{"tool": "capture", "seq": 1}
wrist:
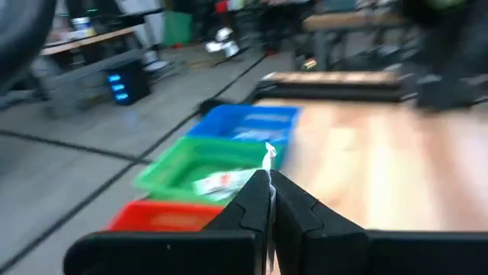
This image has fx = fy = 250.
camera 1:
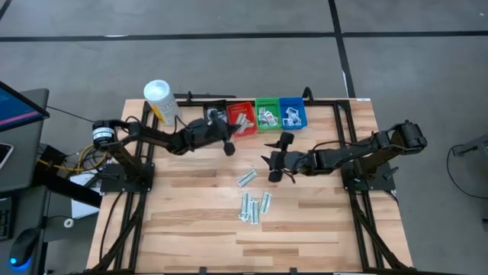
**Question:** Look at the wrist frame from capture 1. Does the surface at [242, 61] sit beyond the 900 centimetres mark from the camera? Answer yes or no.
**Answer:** no

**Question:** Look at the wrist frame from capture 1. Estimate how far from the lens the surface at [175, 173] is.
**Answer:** The camera is 35.0 centimetres from the surface at [175, 173].

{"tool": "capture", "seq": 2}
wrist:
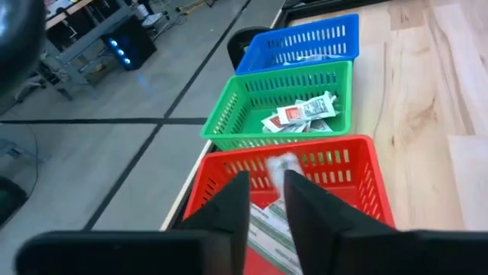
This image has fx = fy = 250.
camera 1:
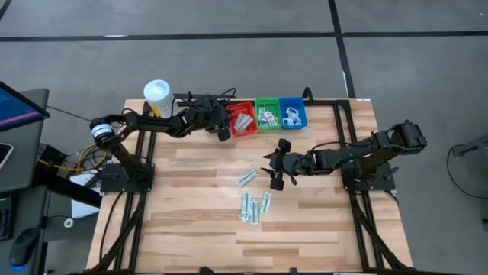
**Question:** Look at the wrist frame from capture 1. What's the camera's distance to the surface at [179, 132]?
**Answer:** I'd estimate 240.9 centimetres.

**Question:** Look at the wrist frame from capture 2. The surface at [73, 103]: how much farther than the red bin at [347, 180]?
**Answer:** It's 297.0 centimetres deeper.

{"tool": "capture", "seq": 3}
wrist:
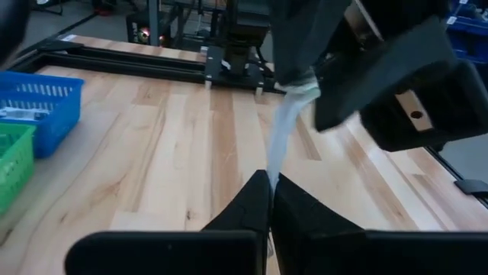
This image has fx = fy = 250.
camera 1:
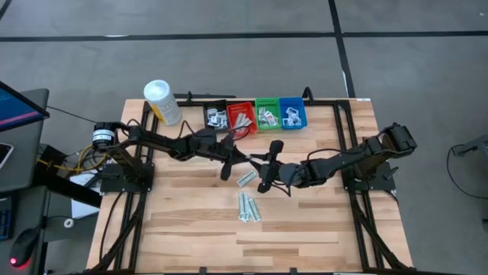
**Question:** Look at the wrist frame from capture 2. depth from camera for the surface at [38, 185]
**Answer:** It's about 214.2 centimetres away.

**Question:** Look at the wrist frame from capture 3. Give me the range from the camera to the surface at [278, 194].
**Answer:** Close to 8.3 centimetres.

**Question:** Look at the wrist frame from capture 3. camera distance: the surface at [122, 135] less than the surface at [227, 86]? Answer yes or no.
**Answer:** yes

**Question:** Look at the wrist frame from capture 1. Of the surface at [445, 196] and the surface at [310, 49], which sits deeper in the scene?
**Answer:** The surface at [310, 49] is the farther one.

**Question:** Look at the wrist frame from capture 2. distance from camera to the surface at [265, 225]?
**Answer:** I'd estimate 22.9 centimetres.

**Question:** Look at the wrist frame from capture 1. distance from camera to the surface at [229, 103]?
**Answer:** Maybe 48.2 centimetres.

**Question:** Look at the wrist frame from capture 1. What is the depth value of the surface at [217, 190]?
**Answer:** 31.1 centimetres or so.

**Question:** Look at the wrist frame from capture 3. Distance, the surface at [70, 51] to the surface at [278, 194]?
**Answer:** Around 58.1 centimetres, point to point.

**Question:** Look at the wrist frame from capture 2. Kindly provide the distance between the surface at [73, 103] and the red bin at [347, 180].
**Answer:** ~382.1 centimetres

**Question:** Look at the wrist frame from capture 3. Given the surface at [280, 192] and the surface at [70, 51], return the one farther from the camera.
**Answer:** The surface at [70, 51], I'd say.

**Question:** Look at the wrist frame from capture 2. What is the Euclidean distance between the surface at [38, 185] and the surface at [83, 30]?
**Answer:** It comes to 212.6 centimetres.

